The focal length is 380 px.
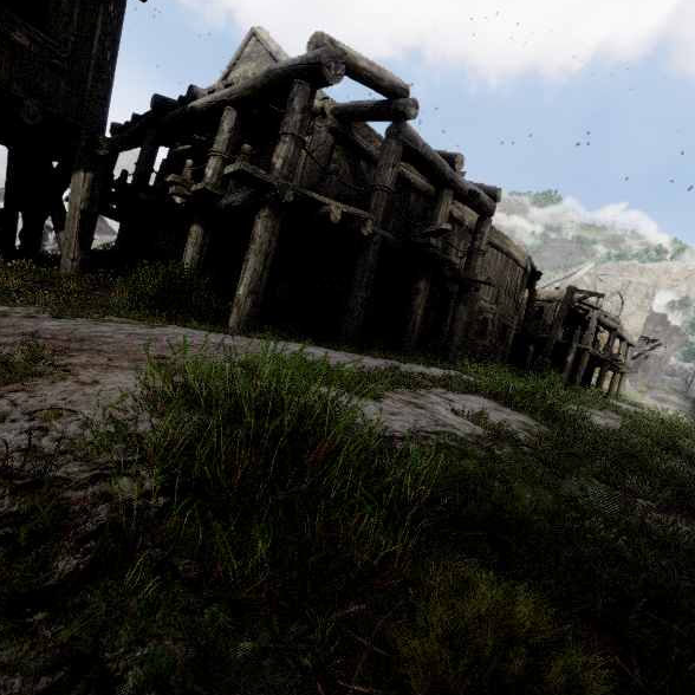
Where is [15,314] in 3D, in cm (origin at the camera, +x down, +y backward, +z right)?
(-31, -351, -316)

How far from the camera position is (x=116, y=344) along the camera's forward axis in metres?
3.38

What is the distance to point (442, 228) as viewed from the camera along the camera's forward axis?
8.06 m

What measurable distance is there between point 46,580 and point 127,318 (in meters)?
3.94

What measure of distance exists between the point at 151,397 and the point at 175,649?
1.62 meters

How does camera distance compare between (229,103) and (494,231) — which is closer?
(229,103)

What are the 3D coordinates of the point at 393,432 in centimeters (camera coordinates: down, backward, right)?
(67, -301, 36)

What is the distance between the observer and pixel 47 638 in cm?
93

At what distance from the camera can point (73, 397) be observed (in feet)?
7.24

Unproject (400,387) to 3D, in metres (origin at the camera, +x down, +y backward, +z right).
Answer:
(0.52, -4.98, 0.69)

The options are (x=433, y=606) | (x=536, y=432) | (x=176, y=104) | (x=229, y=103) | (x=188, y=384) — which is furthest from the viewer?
(x=176, y=104)

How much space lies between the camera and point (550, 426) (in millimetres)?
5104

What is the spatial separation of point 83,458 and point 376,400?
2688 mm

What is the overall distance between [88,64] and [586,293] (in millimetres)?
19206

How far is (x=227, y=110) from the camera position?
7.85 meters

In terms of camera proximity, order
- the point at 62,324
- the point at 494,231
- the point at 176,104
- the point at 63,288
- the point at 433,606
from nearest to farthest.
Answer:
1. the point at 433,606
2. the point at 62,324
3. the point at 63,288
4. the point at 176,104
5. the point at 494,231

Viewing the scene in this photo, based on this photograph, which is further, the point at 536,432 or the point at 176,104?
the point at 176,104

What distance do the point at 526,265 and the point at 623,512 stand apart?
17.9 metres

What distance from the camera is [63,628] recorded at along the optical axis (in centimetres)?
100

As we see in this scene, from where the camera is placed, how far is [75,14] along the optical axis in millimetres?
6200

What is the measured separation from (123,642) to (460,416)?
3.75 meters

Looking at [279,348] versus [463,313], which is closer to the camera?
[279,348]

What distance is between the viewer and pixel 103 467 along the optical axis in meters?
1.63
